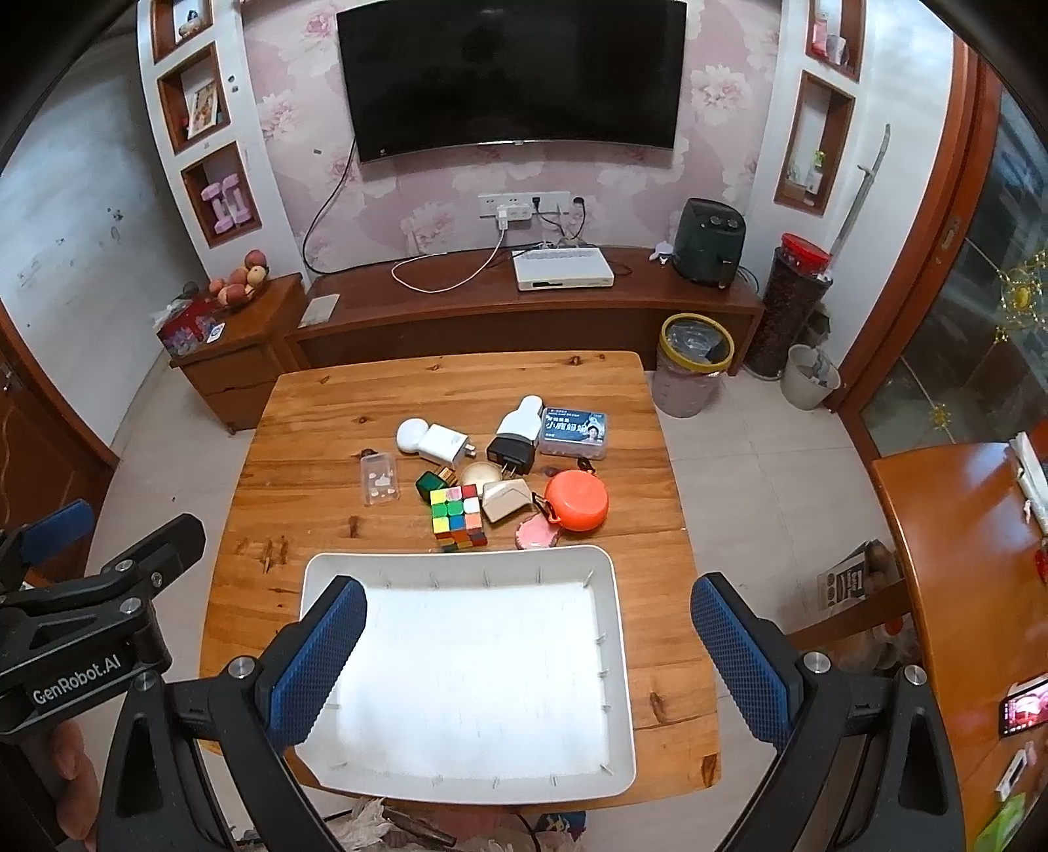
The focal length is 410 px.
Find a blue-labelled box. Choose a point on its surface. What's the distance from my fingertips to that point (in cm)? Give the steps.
Where the fingertips would meet: at (533, 574), depth ≈ 12.9 cm
Blue-labelled box: at (574, 431), depth ≈ 51.8 cm
Forward = object depth - fingertip depth = 51.8 - 12.9 = 38.9 cm
Right of the fingertips ≈ 5.5 cm
Down from the fingertips ≈ -7.7 cm
Straight-line distance = √(forward² + right² + down²) = √(38.9² + 5.5² + (-7.7)²) = 40.0 cm
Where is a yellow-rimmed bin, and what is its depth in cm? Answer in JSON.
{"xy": [696, 354], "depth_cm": 123.4}
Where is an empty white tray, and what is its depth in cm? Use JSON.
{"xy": [459, 564], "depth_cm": 39.2}
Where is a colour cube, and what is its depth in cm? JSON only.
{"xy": [457, 516], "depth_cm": 43.1}
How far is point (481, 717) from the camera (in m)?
0.357
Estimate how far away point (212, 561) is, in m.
1.076
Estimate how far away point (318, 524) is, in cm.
48.0
